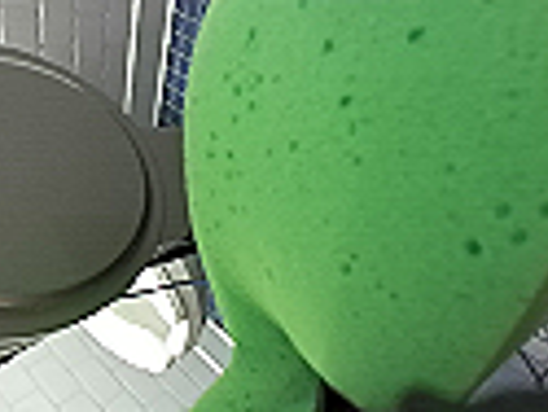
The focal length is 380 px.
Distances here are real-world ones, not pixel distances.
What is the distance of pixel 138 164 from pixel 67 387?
1.38 meters

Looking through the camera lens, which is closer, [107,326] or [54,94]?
[54,94]

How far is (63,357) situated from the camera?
133.3cm

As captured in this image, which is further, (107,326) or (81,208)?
(107,326)

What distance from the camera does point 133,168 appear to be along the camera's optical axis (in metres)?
0.20

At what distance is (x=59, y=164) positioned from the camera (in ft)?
0.58

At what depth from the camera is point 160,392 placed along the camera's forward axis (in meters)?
1.31

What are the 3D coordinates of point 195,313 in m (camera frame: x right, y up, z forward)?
(-0.157, -0.216, 0.778)

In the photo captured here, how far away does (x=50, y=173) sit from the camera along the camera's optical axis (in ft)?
0.57

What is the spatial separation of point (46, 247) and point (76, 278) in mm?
18

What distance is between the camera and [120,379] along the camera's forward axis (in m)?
1.31

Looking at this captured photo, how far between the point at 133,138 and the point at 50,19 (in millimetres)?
895

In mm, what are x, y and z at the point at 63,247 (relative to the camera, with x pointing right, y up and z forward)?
(-91, -18, 170)

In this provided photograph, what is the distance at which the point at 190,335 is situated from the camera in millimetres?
800

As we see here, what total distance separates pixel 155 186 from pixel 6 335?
0.300 ft

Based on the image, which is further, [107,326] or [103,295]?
[107,326]

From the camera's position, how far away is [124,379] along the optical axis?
1.32 metres

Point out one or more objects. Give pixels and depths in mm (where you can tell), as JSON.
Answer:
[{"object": "bright green sponge", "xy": [401, 190]}, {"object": "lid", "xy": [37, 199], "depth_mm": 170}]
